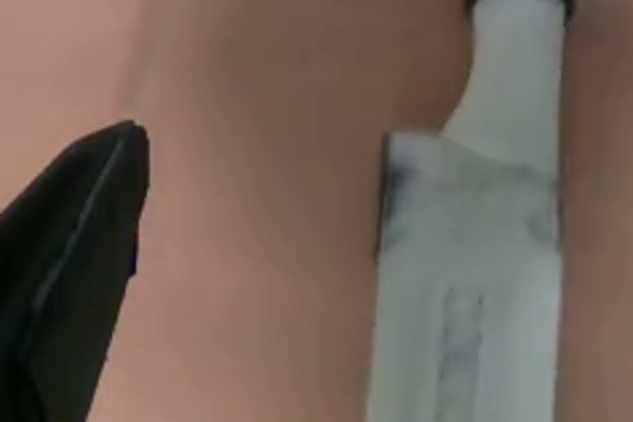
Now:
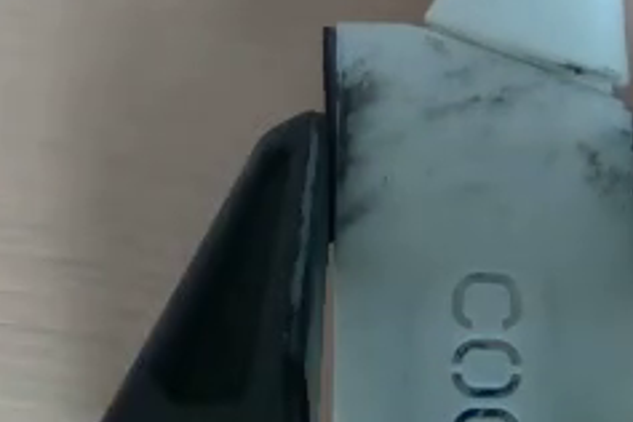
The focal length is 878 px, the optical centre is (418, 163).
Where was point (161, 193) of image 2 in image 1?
[276, 224]
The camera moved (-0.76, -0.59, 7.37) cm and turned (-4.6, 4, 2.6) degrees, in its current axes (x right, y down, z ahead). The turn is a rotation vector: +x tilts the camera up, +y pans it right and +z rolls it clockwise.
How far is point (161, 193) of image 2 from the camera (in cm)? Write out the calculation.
Match in image 1: (276, 224)
Lens distortion: small
Corrected for the turn = (276, 224) rotated by (4.6, -4, -2.6) degrees = (214, 162)
Disparity in x = 214 - 161 = 53 px
Pixels from centre = 214 - 418 = -204 px
Depth = (focal length · move right - pixels from centre · move ahead) / disparity = (878 · (-0.76) - (-204) · 7.37) / 53 = (-667.28 - (-1503.48)) / 53 = 836.2 / 53 = 15.8 cm
